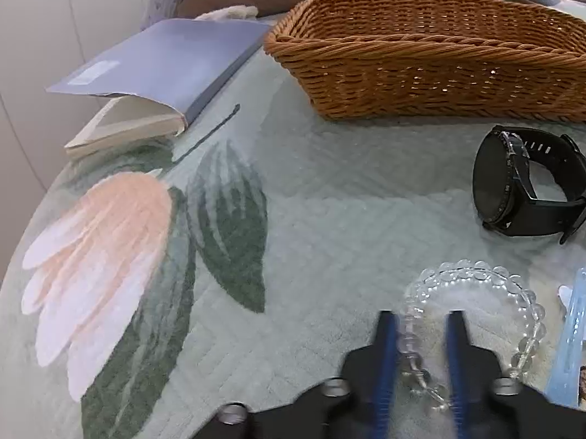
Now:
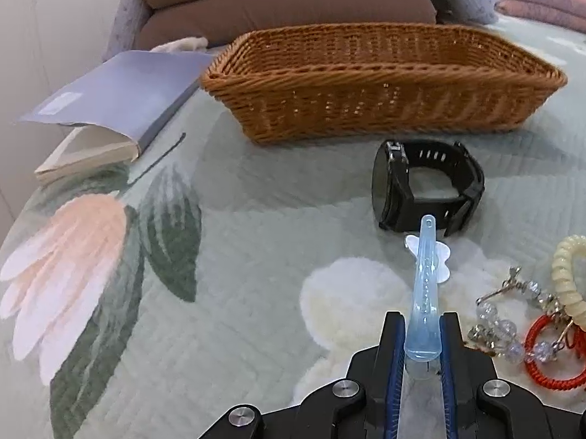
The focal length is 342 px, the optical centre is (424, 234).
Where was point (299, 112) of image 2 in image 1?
[383, 86]
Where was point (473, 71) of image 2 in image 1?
[572, 56]
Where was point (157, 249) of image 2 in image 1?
[212, 243]
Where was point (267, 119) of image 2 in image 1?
[343, 92]
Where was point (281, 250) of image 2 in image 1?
[371, 251]
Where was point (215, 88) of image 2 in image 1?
[284, 53]
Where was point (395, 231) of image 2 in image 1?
[503, 233]
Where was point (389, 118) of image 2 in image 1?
[480, 100]
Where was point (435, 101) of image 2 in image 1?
[532, 85]
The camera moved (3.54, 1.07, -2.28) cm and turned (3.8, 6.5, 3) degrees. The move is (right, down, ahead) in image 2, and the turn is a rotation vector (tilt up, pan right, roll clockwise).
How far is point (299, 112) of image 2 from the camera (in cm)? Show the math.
Match in image 1: (383, 86)
Lens distortion: too large to triangulate
Depth by eye ≈ 21.5 cm
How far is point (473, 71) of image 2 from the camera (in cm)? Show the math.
Match in image 1: (572, 56)
Lens distortion: too large to triangulate
Depth by eye ≈ 21.4 cm
